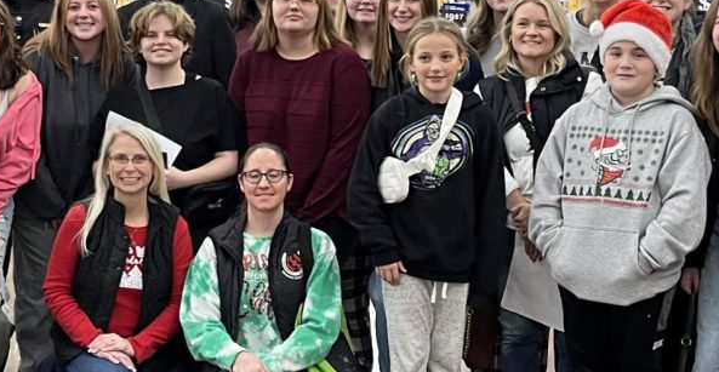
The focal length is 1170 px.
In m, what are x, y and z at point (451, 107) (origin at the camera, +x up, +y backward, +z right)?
(0.24, -3.63, 0.28)

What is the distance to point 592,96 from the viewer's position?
11.7 ft

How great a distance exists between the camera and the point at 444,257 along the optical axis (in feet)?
11.8

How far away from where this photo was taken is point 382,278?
3.64m

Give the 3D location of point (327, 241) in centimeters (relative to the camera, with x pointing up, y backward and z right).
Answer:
(-18, -371, -10)

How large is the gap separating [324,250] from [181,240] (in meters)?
0.49

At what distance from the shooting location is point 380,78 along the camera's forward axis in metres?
4.11

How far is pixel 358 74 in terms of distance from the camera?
157 inches

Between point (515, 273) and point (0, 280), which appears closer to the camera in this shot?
point (515, 273)

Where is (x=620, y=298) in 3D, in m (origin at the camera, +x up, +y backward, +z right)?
(-0.32, -3.36, 0.73)

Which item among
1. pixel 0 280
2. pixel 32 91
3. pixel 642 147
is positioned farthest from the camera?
pixel 0 280

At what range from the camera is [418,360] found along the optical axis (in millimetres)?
3656

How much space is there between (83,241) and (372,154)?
0.97m

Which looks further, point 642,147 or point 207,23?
point 207,23

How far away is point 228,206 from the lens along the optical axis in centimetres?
421

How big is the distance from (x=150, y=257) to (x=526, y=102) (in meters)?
1.34

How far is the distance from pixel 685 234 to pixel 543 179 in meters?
0.45

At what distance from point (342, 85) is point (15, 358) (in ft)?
7.46

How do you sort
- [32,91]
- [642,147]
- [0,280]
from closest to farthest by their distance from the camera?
[642,147], [32,91], [0,280]

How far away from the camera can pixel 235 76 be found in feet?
13.6

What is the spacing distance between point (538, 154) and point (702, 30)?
0.64m

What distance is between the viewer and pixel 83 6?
4109 mm

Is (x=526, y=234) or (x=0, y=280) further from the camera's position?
(x=0, y=280)
